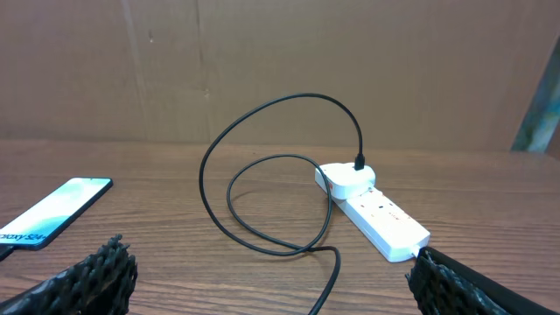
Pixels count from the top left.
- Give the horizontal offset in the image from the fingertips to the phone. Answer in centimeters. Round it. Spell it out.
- Left thirty-two centimetres
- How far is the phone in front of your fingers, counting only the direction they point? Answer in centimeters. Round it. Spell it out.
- Twenty-two centimetres
